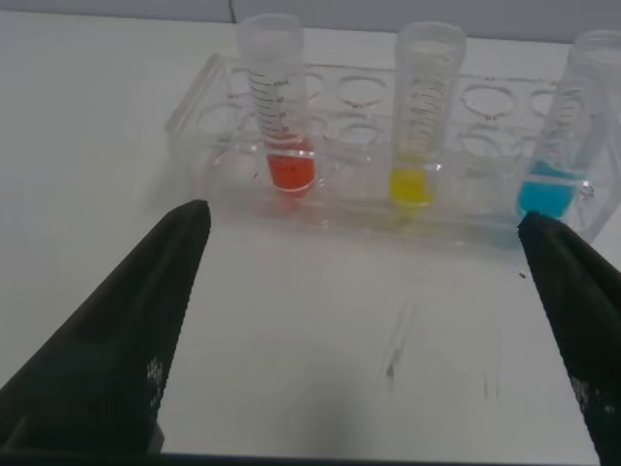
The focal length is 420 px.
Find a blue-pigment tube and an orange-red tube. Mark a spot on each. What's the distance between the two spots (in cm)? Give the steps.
Blue-pigment tube: pixel (572, 130), depth: about 19.7 cm
Orange-red tube: pixel (281, 110), depth: about 21.3 cm
Offset across the image: about 14.0 cm
Depth offset = 21.3 - 19.7 = 1.6 cm
Straight-line distance = sqrt(offset across the image^2 + depth offset^2) = sqrt(14.0^2 + 1.6^2) = 14.1 cm
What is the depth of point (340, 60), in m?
0.399
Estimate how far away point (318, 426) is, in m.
0.206
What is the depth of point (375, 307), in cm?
24.2
